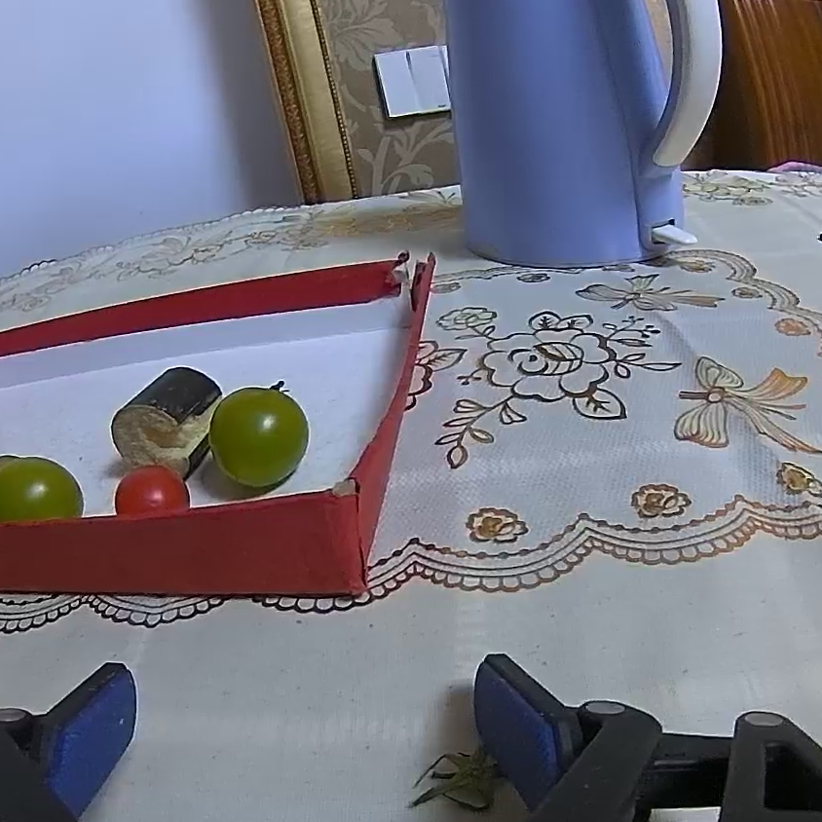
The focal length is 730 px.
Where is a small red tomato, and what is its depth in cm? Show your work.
Position in the image: (155, 488)
Endpoints: (116, 492), (186, 486)
Apparent size = sqrt((186 - 116)^2 + (492 - 486)^2) = 70 px
True size ≈ 2.3 cm
Depth = focal length * true size / apparent size = 730 * 2.3 / 70 = 24.0 cm
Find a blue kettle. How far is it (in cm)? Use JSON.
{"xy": [577, 136], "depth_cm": 34.4}
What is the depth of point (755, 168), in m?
0.80
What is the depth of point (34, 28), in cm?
80.9
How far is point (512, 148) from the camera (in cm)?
36.6
